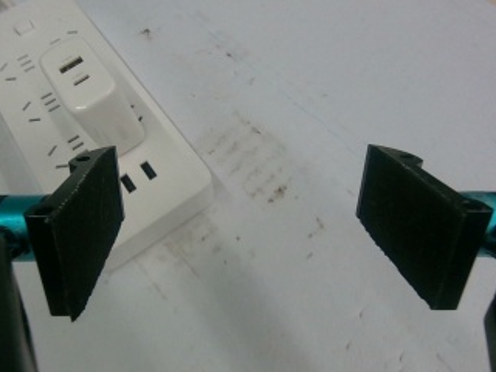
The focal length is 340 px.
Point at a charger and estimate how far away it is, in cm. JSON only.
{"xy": [92, 96], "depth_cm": 16.0}
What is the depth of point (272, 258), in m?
0.206
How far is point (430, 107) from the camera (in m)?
0.248
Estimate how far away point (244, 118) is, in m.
0.248
